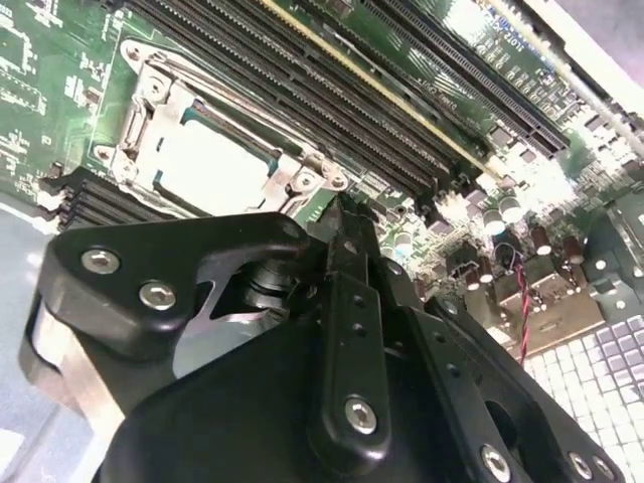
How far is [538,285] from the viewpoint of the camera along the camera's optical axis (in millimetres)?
182

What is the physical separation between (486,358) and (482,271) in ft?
0.321

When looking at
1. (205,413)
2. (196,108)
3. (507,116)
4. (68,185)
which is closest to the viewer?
(205,413)

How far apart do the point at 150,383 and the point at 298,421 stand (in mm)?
25

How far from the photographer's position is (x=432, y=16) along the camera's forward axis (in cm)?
12.6

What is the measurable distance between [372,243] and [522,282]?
8.0 centimetres

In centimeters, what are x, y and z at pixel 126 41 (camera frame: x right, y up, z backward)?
(-7.1, 7.2, -14.4)

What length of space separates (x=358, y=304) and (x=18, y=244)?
199 millimetres

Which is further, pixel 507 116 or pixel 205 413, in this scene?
pixel 507 116

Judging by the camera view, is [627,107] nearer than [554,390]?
Yes

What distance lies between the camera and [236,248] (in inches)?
3.65

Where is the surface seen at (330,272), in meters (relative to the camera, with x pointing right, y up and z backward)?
(0.003, -0.008, -0.102)

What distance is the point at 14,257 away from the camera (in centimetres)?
19.8

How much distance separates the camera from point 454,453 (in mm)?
64

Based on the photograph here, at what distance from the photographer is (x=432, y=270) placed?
20.6 centimetres

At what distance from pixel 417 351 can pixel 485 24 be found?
106 mm

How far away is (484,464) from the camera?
0.061 meters

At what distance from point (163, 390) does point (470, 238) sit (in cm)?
16.1

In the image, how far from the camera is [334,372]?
0.068 meters

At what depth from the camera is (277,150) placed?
0.165m

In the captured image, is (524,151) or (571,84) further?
(524,151)

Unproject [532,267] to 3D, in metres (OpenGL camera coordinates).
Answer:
(0.100, -0.013, -0.187)

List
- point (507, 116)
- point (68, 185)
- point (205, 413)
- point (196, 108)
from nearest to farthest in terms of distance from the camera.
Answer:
1. point (205, 413)
2. point (507, 116)
3. point (196, 108)
4. point (68, 185)
